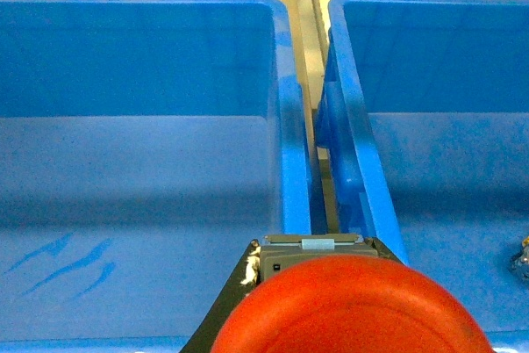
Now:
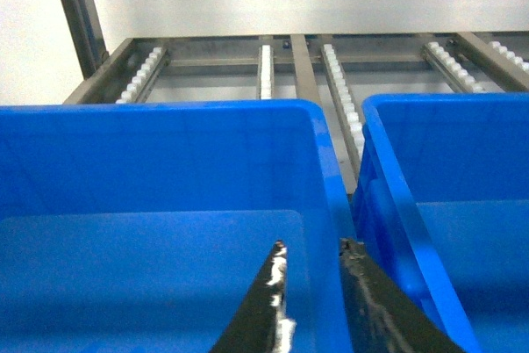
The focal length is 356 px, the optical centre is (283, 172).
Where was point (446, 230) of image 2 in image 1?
[407, 140]
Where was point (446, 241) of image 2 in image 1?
[405, 150]
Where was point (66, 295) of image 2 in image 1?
[35, 193]
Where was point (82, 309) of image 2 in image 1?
[52, 206]
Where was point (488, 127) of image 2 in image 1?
[457, 34]
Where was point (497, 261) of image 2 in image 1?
[451, 169]
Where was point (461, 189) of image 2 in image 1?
[426, 100]
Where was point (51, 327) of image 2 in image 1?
[22, 221]
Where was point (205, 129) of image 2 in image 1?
[163, 26]
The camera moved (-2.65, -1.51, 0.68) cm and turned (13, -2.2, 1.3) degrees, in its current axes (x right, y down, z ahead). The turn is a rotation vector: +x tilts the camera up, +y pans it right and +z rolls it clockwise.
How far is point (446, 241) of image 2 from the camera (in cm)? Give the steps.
Same point in image 1: (405, 150)
Lens distortion: small
Corrected for the turn = (405, 150) rotated by (-13, 2.2, -1.3) degrees = (422, 229)
Parallax in x = 422 - 446 = -24 px
Pixels from centre = 422 - 283 = 139 px
Depth = (focal length * move right - pixels from centre * move ahead) / parallax = (356 * (-2.65) - 139 * 0.68) / (-24) = (-943.4 - 94.52) / (-24) = -1037.92 / (-24) = 43.2 cm
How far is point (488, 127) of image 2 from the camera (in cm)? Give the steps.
Same point in image 1: (457, 34)
Lens distortion: small
Corrected for the turn = (457, 34) rotated by (-13, 2.2, -1.3) degrees = (461, 115)
Parallax in x = 461 - 488 = -27 px
Pixels from centre = 461 - 283 = 178 px
Depth = (focal length * move right - pixels from centre * move ahead) / parallax = (356 * (-2.65) - 178 * 0.68) / (-27) = (-943.4 - 121.04) / (-27) = -1064.44 / (-27) = 39.4 cm
